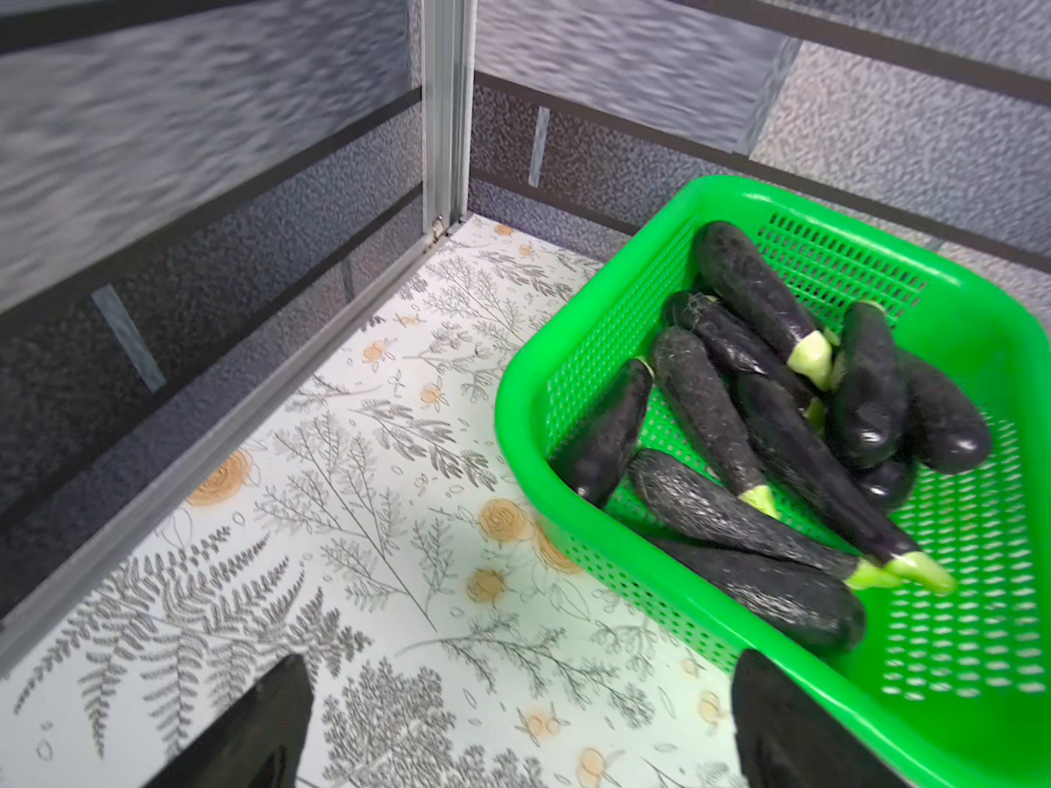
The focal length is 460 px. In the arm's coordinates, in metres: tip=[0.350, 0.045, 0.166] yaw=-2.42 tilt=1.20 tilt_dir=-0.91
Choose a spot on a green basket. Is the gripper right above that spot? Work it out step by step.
Green basket: at (513, 398)
Going straight down, the gripper lands at: (468, 766)
Gap right in the image ≈ 0.007 m
Gap up in the image ≈ 0.119 m
Image right, in the arm's axes = (cos(yaw), sin(yaw)) = (cos(-2.42), sin(-2.42)) = (-0.751, -0.661)
Image up, in the arm's axes = (-sin(yaw), cos(yaw)) = (0.661, -0.751)
Move = gap right * image right + gap up * image up = 0.007 * (-0.751, -0.661) + 0.119 * (0.661, -0.751) = (0.073, -0.094) m
Target = tip + move = (0.350, 0.045) + (0.073, -0.094) = (0.423, -0.049) m
Distance to move = sqrt(0.073^2 + (-0.094)^2) = 0.119 m
Lined up (within 0.02 m)? 0.119 >= 0.02, so no
